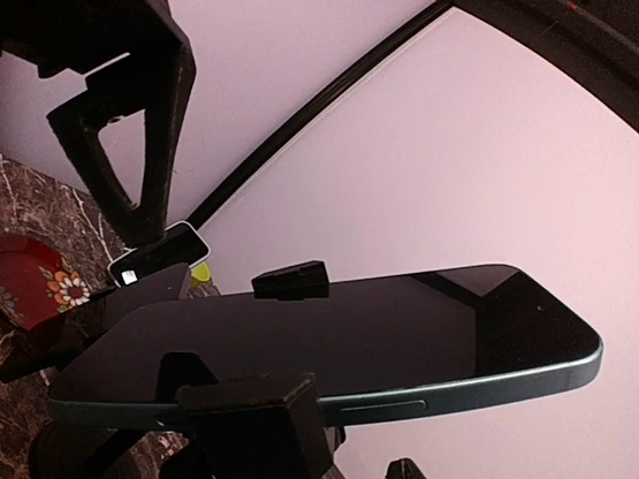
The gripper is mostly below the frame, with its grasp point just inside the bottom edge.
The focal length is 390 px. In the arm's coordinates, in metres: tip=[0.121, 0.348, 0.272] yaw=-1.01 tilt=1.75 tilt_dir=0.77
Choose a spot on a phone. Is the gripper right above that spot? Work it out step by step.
Phone: at (438, 342)
Where the gripper would land: (322, 477)
Gap right in the picture: about -0.010 m, after correcting for the viewing angle (in raw pixels, the point is right of the landing spot)
Gap up in the picture: about 0.001 m
Picture right, in the arm's axes = (cos(yaw), sin(yaw)) = (cos(-1.01), sin(-1.01)) = (0.532, -0.847)
Picture up, in the arm's axes = (-sin(yaw), cos(yaw)) = (0.847, 0.532)
Move = gap right * picture right + gap up * picture up = -0.010 * (0.532, -0.847) + 0.001 * (0.847, 0.532) = (-0.004, 0.009) m
Target = tip + move = (0.121, 0.348) + (-0.004, 0.009) = (0.117, 0.357) m
Distance to move = sqrt((-0.004)^2 + 0.009^2) = 0.010 m
Lined up (within 0.02 m)? 0.010 < 0.02, so yes
